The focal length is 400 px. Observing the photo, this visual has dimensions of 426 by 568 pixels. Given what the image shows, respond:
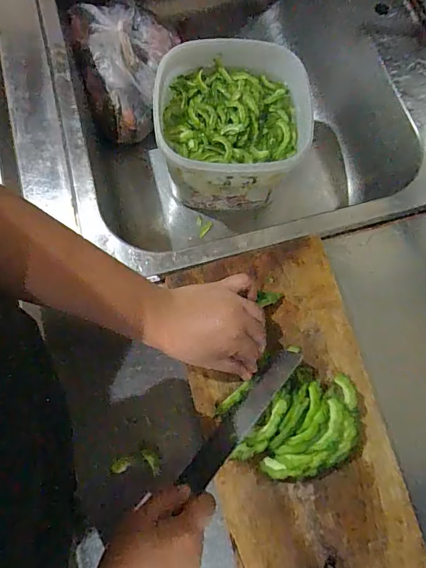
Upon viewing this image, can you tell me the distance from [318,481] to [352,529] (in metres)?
0.049

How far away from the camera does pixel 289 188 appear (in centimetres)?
71.2

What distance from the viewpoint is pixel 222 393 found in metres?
0.431

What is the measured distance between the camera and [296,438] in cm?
40.3

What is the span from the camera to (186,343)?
382mm

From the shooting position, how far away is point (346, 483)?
42.1 cm

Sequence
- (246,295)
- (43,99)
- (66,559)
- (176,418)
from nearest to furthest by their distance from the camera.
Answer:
(66,559)
(246,295)
(176,418)
(43,99)

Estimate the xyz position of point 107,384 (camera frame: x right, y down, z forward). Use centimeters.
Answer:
(-11.6, 10.8, 45.3)

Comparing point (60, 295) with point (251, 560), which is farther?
point (251, 560)

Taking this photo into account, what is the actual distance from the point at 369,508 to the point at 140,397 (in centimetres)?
24.7

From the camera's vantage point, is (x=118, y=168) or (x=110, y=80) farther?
(x=118, y=168)

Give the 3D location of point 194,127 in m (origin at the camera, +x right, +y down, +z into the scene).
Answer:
(-0.028, -0.237, 0.584)

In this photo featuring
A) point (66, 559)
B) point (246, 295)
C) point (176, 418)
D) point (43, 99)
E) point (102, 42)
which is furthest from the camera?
point (102, 42)

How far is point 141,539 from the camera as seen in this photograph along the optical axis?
337mm

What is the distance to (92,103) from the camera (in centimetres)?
63.7

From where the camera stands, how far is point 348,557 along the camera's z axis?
413mm

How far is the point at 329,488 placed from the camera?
0.421m

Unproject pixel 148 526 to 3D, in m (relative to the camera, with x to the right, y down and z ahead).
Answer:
(-0.053, 0.193, 0.348)

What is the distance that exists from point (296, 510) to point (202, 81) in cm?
57.1

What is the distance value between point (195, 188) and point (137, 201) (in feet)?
0.501

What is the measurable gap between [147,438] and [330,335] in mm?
222

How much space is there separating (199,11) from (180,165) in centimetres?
44.7
